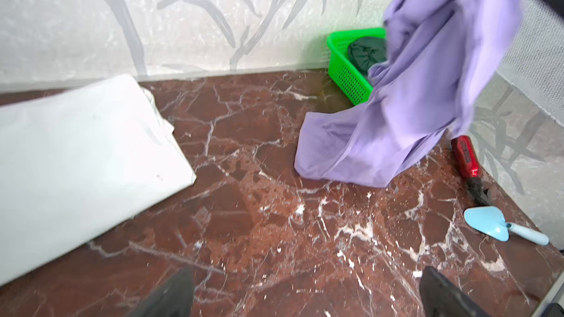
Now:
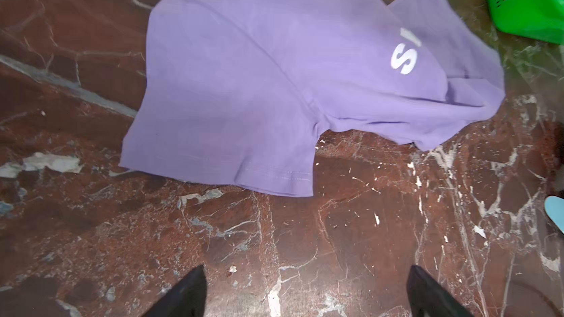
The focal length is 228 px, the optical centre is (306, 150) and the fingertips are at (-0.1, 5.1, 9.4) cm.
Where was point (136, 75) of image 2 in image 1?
[115, 308]
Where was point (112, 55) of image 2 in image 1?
[96, 303]
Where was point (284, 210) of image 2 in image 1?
out of view
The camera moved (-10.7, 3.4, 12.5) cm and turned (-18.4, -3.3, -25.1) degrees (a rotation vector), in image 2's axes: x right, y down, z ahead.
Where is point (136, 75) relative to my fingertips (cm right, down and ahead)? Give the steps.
In image 1: (115, 308)
Lens distortion: small, but non-square pixels can throw off triangulation
Estimated depth ~ 19.8 cm
Right of the camera ~ -14.8 cm
Down from the camera ~ -6.1 cm
Offset = (right, down, depth) - fingertips = (-14.8, -6.1, 19.8) - (-0.1, 5.1, 9.4) = (-14.7, -11.2, 10.4) cm
Would closing now pinch that exact spot? no
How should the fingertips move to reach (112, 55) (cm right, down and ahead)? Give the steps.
In image 1: (96, 303)
Lens distortion: small, but non-square pixels can throw off triangulation
Estimated depth ~ 19.3 cm
Right of the camera ~ -16.5 cm
Down from the camera ~ -7.6 cm
Offset = (right, down, depth) - fingertips = (-16.5, -7.6, 19.3) - (-0.1, 5.1, 9.4) = (-16.4, -12.7, 9.9) cm
Would closing now pinch that exact spot? no
